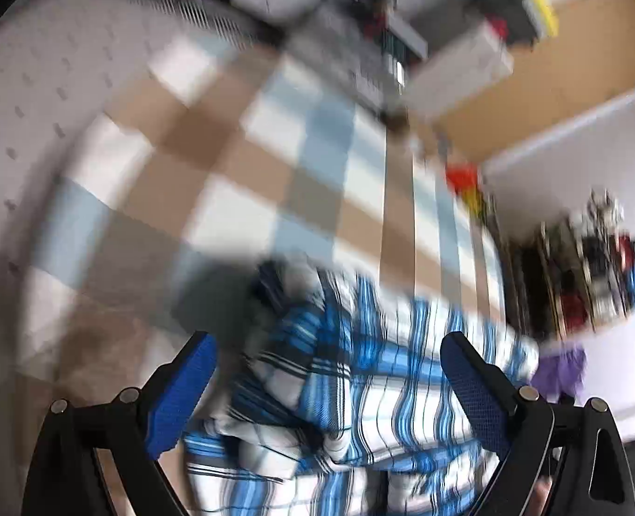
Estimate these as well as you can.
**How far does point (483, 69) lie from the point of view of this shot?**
94.4 cm

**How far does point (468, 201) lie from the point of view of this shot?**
152.6 cm

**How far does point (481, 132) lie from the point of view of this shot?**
162.4 cm

